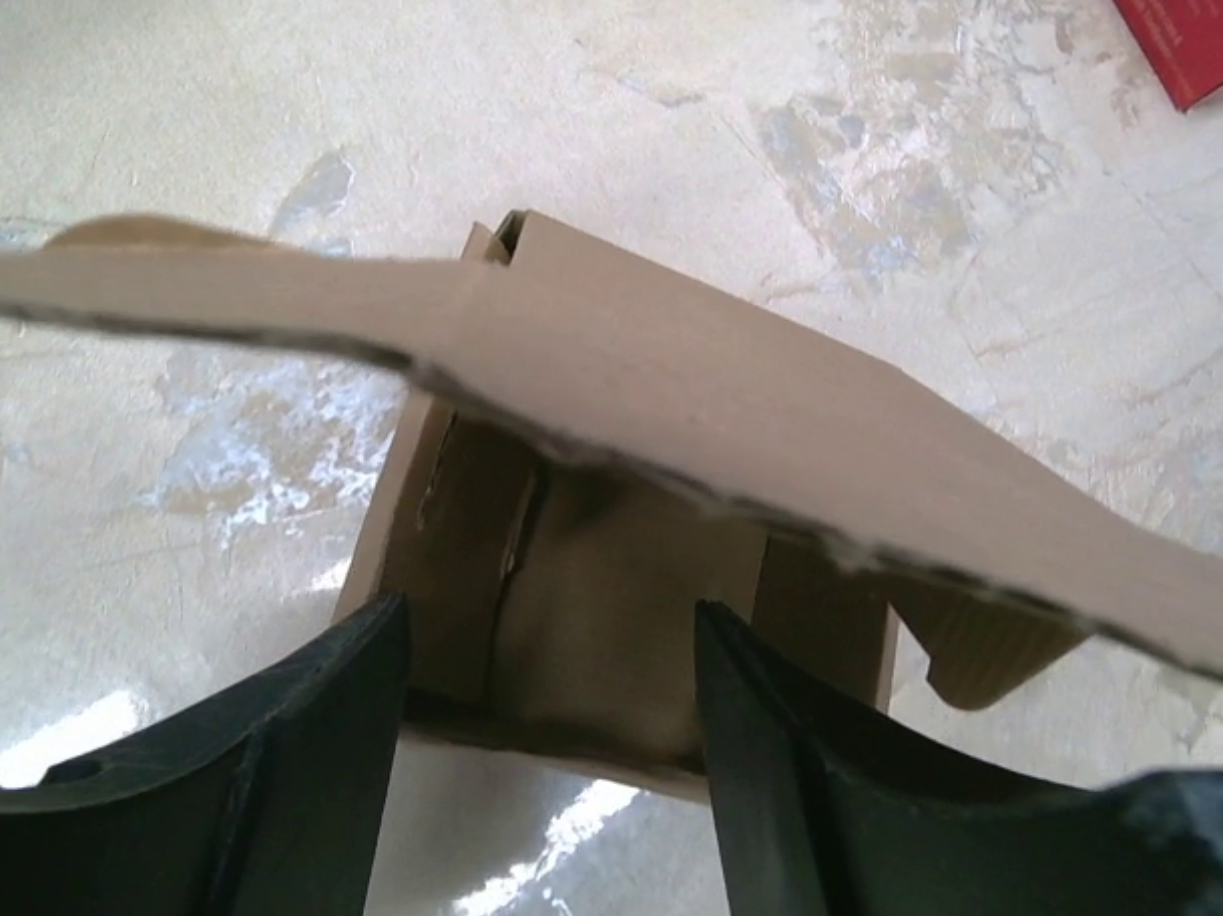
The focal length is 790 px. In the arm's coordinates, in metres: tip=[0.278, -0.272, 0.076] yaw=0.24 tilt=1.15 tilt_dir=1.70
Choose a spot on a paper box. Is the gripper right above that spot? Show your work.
Paper box: at (533, 511)
Going straight down, the gripper lands at: (499, 648)
Offset right in the image ~ 0.007 m
Offset up in the image ~ 0.037 m
Image right, in the arm's axes = (cos(yaw), sin(yaw)) = (cos(0.24), sin(0.24)) = (0.971, 0.238)
Image up, in the arm's axes = (-sin(yaw), cos(yaw)) = (-0.238, 0.971)
Move = offset right * image right + offset up * image up = 0.007 * (0.971, 0.238) + 0.037 * (-0.238, 0.971) = (-0.002, 0.038) m
Target = tip + move = (0.278, -0.272) + (-0.002, 0.038) = (0.276, -0.234) m
Distance to move = sqrt((-0.002)**2 + 0.038**2) = 0.038 m
Lined up (within 0.02 m)? 0.038 >= 0.02, so no
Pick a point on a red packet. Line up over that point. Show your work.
Red packet: at (1179, 31)
Going straight down, the gripper lands at: (499, 648)
Offset right in the image ~ 0.296 m
Offset up in the image ~ 0.281 m
Image right, in the arm's axes = (cos(yaw), sin(yaw)) = (cos(0.24), sin(0.24)) = (0.971, 0.238)
Image up, in the arm's axes = (-sin(yaw), cos(yaw)) = (-0.238, 0.971)
Move = offset right * image right + offset up * image up = 0.296 * (0.971, 0.238) + 0.281 * (-0.238, 0.971) = (0.221, 0.343) m
Target = tip + move = (0.278, -0.272) + (0.221, 0.343) = (0.499, 0.071) m
Distance to move = sqrt(0.221**2 + 0.343**2) = 0.408 m
Lined up before the move (within 0.02 m)? 0.408 >= 0.02, so no
